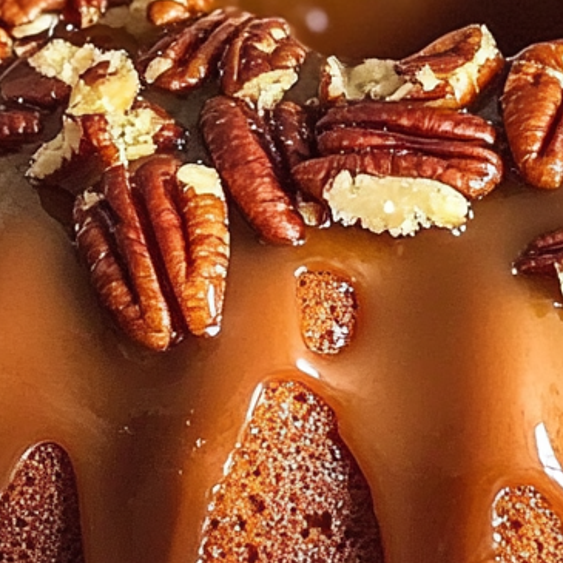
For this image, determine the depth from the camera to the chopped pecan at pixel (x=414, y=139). 50.4 cm.
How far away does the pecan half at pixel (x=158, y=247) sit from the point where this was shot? 49.2 cm.
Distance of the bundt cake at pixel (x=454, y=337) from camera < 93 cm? Yes.
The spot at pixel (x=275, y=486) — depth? 49.8 cm.
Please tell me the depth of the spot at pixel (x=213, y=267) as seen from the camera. 49.1 cm.
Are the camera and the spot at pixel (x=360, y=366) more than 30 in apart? No.
